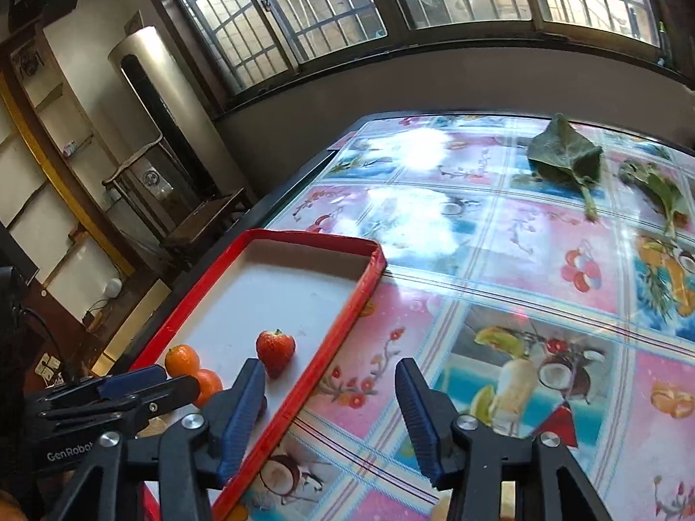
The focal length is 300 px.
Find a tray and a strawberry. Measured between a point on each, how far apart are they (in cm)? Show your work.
Tray: pixel (301, 283), depth ~ 29.1 cm
Strawberry: pixel (274, 346), depth ~ 21.8 cm
Gap in the image plane ~ 5.1 cm
Depth gap = 29.1 - 21.8 = 7.3 cm
Total distance = sqrt(gap in the image plane**2 + depth gap**2) = sqrt(5.1**2 + 7.3**2) = 8.9 cm
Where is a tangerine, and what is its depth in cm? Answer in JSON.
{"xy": [180, 361], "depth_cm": 24.5}
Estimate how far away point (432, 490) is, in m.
0.133
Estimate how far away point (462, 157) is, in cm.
34.1
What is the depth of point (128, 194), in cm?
130.6
